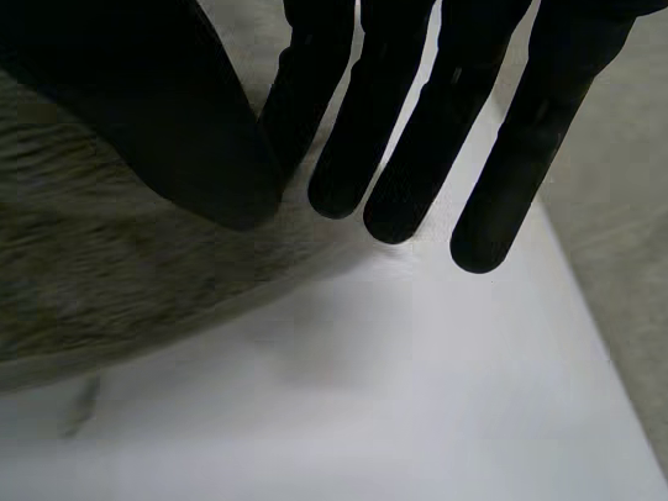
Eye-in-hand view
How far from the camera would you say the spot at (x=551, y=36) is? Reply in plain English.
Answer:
Roughly 11.4 centimetres.
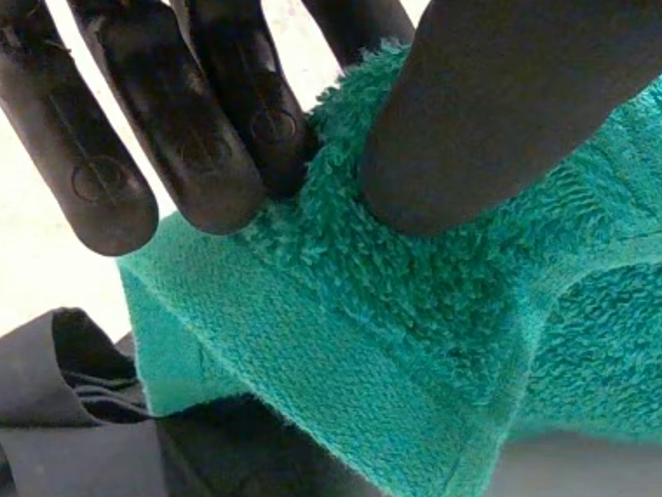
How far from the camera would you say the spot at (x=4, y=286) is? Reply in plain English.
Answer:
Roughly 60.0 centimetres.
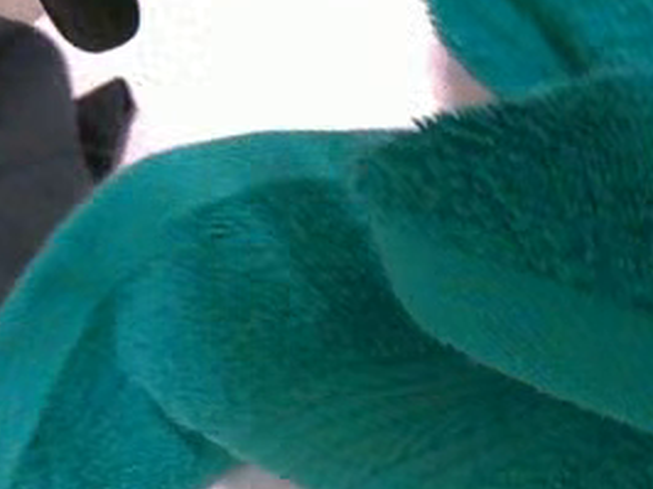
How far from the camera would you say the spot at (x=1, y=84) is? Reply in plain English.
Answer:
Roughly 33.1 centimetres.
